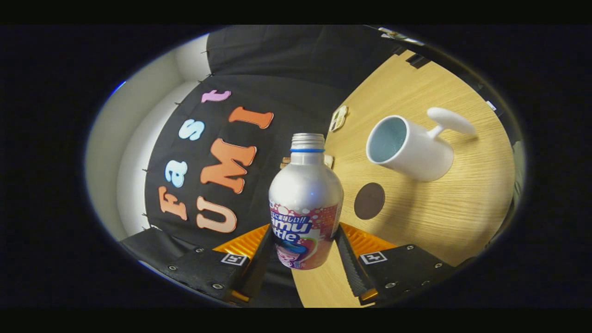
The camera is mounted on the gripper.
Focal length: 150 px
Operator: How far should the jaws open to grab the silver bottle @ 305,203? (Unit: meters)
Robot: 0.06 m
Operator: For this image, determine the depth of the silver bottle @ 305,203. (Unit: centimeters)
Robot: 10 cm
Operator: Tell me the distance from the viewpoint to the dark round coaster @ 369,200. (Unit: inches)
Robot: 10 in
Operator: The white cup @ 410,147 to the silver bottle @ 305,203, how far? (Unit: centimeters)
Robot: 11 cm
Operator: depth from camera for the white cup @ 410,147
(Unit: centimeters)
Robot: 11 cm
